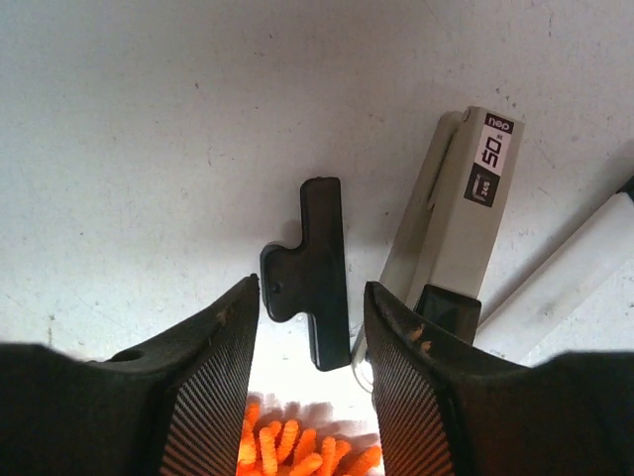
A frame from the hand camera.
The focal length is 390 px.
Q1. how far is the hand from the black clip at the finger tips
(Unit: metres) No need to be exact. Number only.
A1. 0.05

